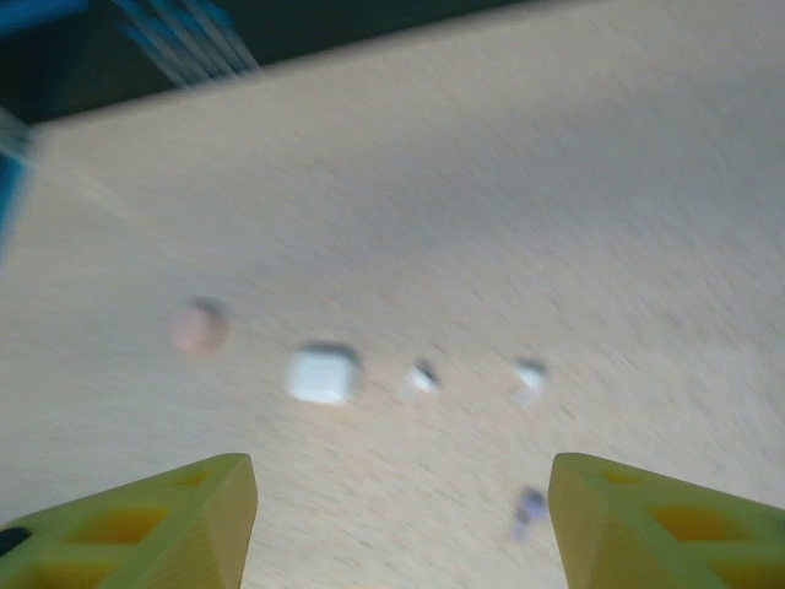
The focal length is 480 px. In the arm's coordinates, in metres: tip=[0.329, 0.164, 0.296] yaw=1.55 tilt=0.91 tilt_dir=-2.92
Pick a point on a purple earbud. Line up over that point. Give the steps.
Purple earbud: pixel (529, 503)
Spot straight below the gripper: (522, 498)
Error right in the image ~ 0.004 m
Error up in the image ~ -0.003 m
Image right, in the arm's axes = (cos(yaw), sin(yaw)) = (cos(1.55), sin(1.55)) = (0.021, 1.000)
Image up, in the arm's axes = (-sin(yaw), cos(yaw)) = (-1.000, 0.021)
Move = error right * image right + error up * image up = 0.004 * (0.021, 1.000) + (-0.003) * (-1.000, 0.021) = (0.003, 0.004) m
New position = tip + move = (0.329, 0.164) + (0.003, 0.004) = (0.332, 0.168) m
Length of the move = sqrt(0.003**2 + 0.004**2) = 0.005 m
Lined up before moving (within 0.02 m)? 0.005 < 0.02, so yes
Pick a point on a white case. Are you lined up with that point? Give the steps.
White case: pixel (321, 374)
Spot straight below the gripper: (522, 498)
Error right in the image ~ -0.151 m
Error up in the image ~ 0.099 m
Image right, in the arm's axes = (cos(yaw), sin(yaw)) = (cos(1.55), sin(1.55)) = (0.021, 1.000)
Image up, in the arm's axes = (-sin(yaw), cos(yaw)) = (-1.000, 0.021)
Move = error right * image right + error up * image up = -0.151 * (0.021, 1.000) + 0.099 * (-1.000, 0.021) = (-0.102, -0.149) m
New position = tip + move = (0.329, 0.164) + (-0.102, -0.149) = (0.227, 0.015) m
Length of the move = sqrt((-0.102)**2 + (-0.149)**2) = 0.181 m
Lined up (within 0.02 m)? 0.181 >= 0.02, so no
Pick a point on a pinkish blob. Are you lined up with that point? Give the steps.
Pinkish blob: pixel (196, 328)
Spot straight below the gripper: (522, 498)
Error right in the image ~ -0.289 m
Error up in the image ~ 0.158 m
Image right, in the arm's axes = (cos(yaw), sin(yaw)) = (cos(1.55), sin(1.55)) = (0.021, 1.000)
Image up, in the arm's axes = (-sin(yaw), cos(yaw)) = (-1.000, 0.021)
Move = error right * image right + error up * image up = -0.289 * (0.021, 1.000) + 0.158 * (-1.000, 0.021) = (-0.164, -0.286) m
New position = tip + move = (0.329, 0.164) + (-0.164, -0.286) = (0.165, -0.122) m
Length of the move = sqrt((-0.164)**2 + (-0.286)**2) = 0.330 m
Lined up (within 0.02 m)? 0.330 >= 0.02, so no
